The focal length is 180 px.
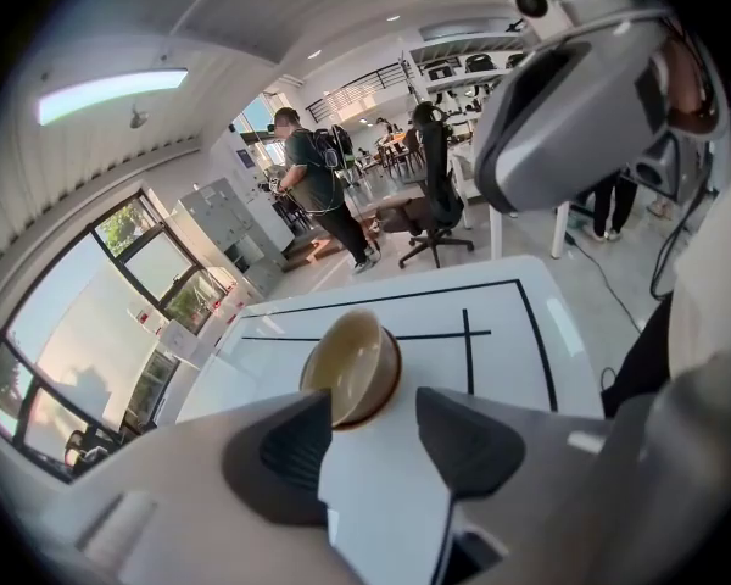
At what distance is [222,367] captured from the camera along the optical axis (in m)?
0.39

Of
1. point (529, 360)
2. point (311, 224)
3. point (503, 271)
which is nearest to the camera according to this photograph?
point (529, 360)

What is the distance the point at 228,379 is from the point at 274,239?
3.24m

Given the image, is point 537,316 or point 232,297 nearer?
point 537,316

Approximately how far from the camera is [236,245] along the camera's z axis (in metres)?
2.39

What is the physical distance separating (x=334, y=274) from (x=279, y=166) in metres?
3.44

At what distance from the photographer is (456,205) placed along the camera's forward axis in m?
1.17

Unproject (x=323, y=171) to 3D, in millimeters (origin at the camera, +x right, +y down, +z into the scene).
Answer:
(-339, -967, 1307)

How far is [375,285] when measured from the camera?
0.34m

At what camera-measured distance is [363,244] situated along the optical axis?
6.134 feet

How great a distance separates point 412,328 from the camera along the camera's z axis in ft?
0.78

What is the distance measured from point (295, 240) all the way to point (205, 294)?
192.0cm

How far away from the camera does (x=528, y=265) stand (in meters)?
0.21

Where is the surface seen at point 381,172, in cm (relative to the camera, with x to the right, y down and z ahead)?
(44.5, -342.7, 471.7)

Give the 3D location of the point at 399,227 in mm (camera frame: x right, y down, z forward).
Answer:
(250, -494, 1335)

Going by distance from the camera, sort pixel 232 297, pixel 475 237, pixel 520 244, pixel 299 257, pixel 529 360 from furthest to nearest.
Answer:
pixel 299 257
pixel 232 297
pixel 475 237
pixel 520 244
pixel 529 360

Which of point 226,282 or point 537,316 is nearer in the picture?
point 537,316

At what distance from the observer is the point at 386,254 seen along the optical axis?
2054mm

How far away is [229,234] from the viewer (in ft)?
7.47

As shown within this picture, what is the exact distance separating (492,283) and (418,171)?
4.66 metres

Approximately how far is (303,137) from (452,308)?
162.2cm

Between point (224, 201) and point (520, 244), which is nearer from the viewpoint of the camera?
point (520, 244)

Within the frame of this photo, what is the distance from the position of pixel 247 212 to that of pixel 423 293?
10.929ft
